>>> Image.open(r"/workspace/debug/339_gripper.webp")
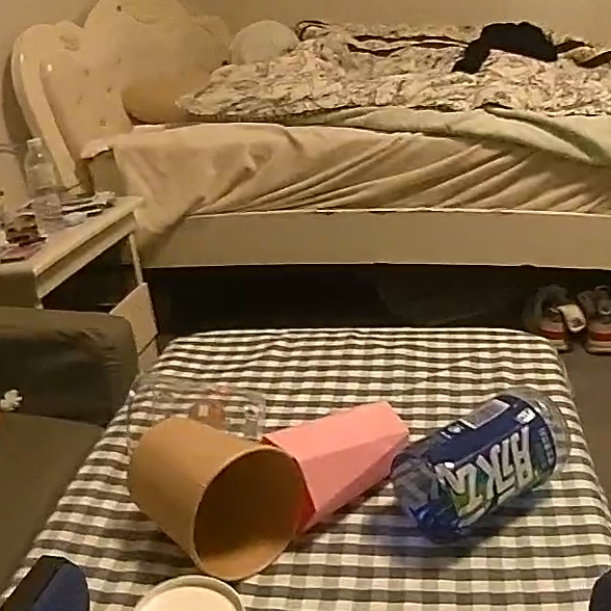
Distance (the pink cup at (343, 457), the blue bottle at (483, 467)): 0.090 meters
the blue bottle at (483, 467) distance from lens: 0.374 meters
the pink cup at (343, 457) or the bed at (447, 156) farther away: the bed
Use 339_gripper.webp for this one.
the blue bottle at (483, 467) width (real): 0.063 meters
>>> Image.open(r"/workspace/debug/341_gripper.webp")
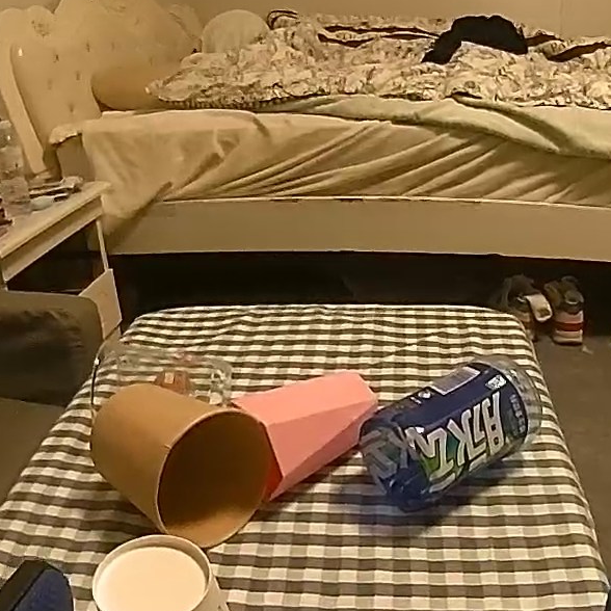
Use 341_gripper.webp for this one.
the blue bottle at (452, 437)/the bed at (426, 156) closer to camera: the blue bottle
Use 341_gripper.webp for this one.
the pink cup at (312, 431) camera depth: 0.400 meters
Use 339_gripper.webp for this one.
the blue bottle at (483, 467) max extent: 0.119 meters
